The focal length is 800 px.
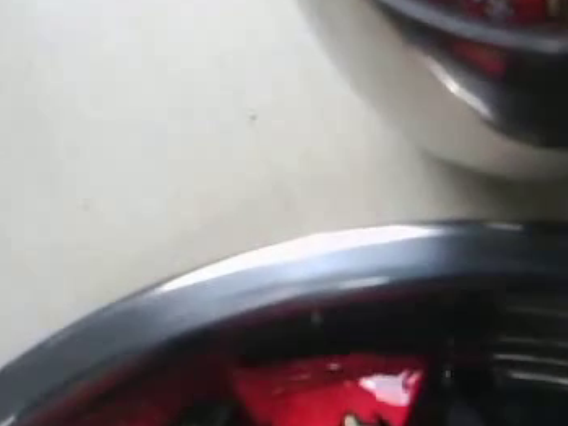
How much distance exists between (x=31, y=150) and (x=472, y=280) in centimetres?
9.2

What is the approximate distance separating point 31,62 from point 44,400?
0.232ft

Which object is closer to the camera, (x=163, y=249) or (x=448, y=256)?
(x=448, y=256)

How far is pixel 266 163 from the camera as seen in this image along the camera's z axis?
0.470 feet

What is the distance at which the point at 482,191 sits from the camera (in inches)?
5.24

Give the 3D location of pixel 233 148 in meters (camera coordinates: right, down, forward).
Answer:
(-0.009, -0.011, 0.145)

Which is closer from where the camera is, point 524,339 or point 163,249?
point 524,339

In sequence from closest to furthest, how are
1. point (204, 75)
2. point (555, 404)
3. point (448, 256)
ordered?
point (448, 256) < point (555, 404) < point (204, 75)

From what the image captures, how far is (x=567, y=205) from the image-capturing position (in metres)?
0.130

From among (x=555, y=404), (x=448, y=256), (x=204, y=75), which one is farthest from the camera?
(x=204, y=75)

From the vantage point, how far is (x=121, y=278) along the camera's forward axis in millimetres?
150

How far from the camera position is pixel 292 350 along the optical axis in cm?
11.5

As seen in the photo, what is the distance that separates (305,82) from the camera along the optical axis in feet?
0.465

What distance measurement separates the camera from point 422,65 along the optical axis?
7.3 cm

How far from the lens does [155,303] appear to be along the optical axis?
0.108 metres

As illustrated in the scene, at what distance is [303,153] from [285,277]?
0.139ft

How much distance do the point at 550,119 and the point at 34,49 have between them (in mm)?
110

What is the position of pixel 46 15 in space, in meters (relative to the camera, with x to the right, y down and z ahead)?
(-0.044, -0.037, 0.156)

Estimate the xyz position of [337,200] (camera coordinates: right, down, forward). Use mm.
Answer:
(9, -2, 140)

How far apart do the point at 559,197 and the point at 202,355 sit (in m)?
0.064

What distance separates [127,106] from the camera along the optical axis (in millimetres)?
151

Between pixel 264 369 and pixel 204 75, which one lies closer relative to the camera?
pixel 264 369
